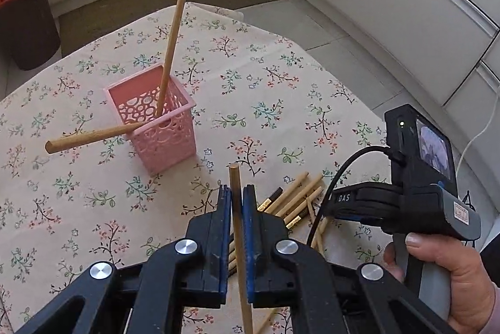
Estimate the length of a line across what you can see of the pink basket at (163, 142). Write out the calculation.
True span: about 11.8 cm
Edges: (137, 72), (182, 160)
Span in pixels = sqrt((182 - 137)^2 + (160 - 72)^2) = 99 px
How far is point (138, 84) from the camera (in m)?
0.294
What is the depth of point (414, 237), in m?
0.147
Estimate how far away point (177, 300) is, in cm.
6.1
